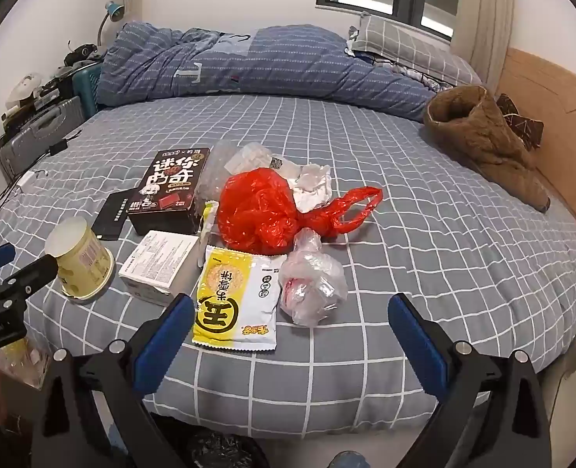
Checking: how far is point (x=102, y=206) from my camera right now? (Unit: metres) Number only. 0.300
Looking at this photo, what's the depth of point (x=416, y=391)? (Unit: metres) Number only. 0.171
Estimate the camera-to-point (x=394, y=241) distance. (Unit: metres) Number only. 0.297
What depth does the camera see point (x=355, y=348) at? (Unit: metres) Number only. 0.192
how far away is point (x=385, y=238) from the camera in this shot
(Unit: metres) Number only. 0.299
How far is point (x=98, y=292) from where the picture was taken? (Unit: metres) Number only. 0.206
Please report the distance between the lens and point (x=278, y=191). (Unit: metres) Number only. 0.260
